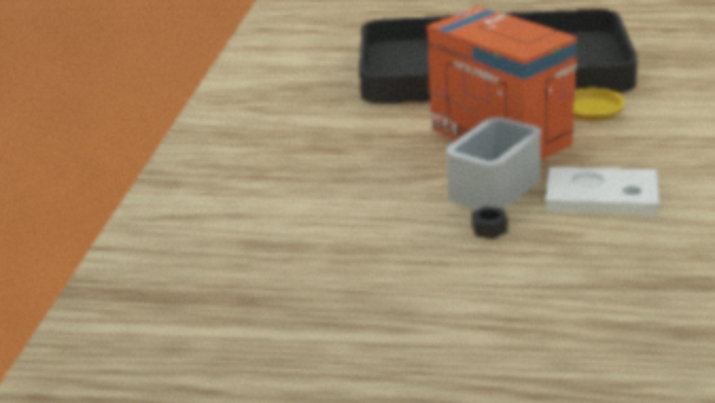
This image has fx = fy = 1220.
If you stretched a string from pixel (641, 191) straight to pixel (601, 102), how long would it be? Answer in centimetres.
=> About 18 centimeters.
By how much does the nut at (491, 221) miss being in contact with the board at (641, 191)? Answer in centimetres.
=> About 4 centimeters.
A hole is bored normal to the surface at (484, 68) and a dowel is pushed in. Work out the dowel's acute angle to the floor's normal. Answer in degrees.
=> About 90 deg.
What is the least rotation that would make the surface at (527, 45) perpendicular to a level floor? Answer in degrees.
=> About 89 deg.
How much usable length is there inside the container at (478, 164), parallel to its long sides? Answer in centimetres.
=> About 7 centimeters.
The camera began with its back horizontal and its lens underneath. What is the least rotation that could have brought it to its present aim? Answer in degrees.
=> About 61 deg.
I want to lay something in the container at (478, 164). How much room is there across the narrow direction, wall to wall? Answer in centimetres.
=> About 4 centimeters.
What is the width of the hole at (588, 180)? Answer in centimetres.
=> About 3 centimeters.
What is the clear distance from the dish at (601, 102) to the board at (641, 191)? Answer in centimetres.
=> About 10 centimeters.
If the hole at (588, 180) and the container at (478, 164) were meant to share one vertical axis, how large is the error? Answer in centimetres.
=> About 8 centimeters.
